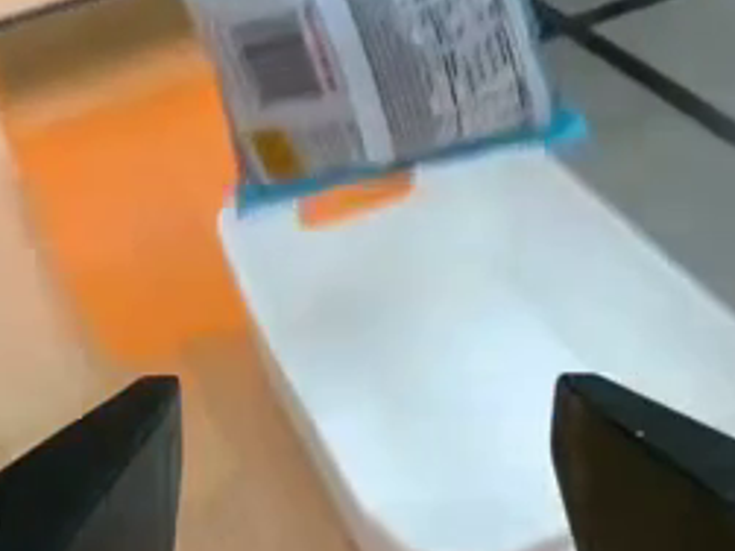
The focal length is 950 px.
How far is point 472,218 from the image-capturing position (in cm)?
45.2

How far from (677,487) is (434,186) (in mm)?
358

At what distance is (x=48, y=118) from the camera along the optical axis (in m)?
0.590

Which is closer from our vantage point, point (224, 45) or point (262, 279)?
point (224, 45)

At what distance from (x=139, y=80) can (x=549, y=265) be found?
1.064ft

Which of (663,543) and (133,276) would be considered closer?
(663,543)

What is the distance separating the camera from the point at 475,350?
0.429 meters

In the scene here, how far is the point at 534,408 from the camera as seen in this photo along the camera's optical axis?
403mm

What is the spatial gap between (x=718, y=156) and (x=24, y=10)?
1585 mm

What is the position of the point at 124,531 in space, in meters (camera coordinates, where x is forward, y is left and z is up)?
(0.079, 0.021, -0.022)

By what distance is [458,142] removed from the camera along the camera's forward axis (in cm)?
27.5

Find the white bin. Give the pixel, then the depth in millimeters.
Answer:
[508,391], 412 millimeters

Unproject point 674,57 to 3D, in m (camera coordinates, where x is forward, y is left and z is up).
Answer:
(2.244, -0.700, 0.504)

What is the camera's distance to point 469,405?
1.332ft

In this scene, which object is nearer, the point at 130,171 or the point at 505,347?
the point at 505,347

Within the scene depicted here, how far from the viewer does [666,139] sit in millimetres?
2016

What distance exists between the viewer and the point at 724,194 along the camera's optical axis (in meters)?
1.867

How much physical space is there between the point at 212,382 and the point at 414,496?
0.109m
